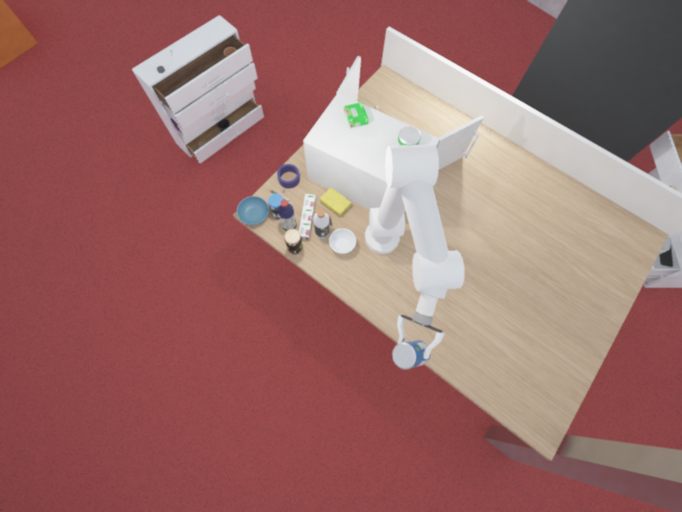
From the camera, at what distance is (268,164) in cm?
261.4

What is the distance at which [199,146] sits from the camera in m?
2.612

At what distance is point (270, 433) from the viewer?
6.647ft

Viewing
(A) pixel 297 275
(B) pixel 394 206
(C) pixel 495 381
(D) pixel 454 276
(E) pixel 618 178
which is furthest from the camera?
(A) pixel 297 275

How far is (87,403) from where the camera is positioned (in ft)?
6.763

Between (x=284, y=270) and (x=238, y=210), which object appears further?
(x=284, y=270)

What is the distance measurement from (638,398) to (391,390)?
1363 mm

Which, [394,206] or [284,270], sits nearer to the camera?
[394,206]

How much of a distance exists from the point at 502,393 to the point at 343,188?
100.7cm

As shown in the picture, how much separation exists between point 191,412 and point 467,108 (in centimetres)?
208.9

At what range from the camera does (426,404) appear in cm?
209.4

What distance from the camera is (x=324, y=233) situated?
5.174ft

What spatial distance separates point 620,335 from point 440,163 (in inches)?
61.91

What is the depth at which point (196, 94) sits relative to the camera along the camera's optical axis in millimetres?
2140

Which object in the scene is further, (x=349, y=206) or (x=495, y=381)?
(x=349, y=206)

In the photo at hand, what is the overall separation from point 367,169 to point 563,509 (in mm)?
1951

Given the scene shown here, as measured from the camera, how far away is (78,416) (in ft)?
6.682

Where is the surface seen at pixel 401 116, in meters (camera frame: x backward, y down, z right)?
(-1.859, -0.671, 0.289)

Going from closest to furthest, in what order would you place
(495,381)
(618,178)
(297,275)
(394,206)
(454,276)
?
(454,276) → (394,206) → (495,381) → (618,178) → (297,275)

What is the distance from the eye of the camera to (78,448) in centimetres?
198.4

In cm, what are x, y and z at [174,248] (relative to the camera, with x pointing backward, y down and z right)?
(-238.4, -4.5, -102.9)

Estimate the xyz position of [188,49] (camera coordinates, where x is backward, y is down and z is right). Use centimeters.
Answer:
(-212.9, -114.0, -83.9)

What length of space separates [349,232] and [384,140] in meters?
0.390
